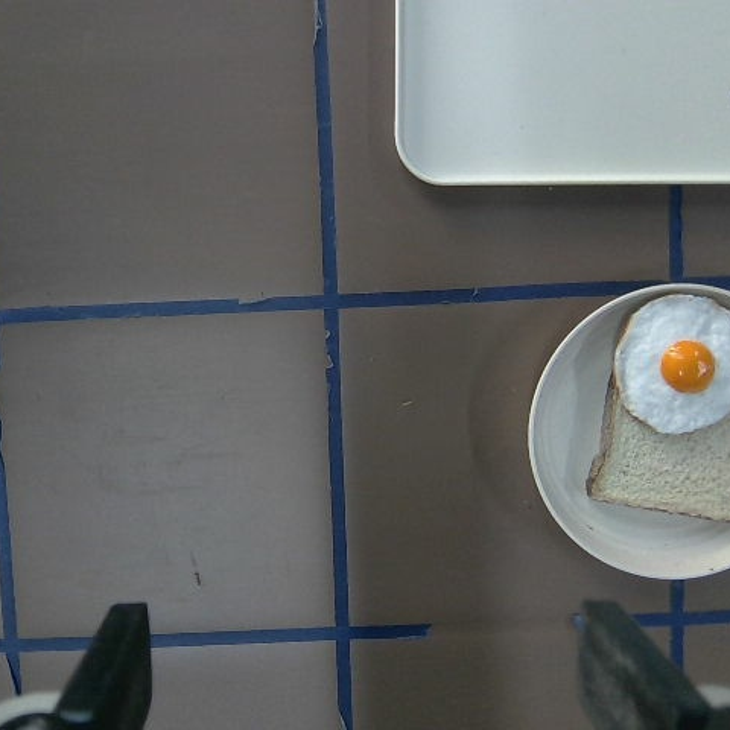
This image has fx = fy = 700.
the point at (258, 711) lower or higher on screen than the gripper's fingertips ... Lower
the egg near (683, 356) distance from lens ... 45.8 cm
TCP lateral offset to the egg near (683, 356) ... Right: 23.5 cm
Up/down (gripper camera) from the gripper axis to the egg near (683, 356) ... Up
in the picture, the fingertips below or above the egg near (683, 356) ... Below
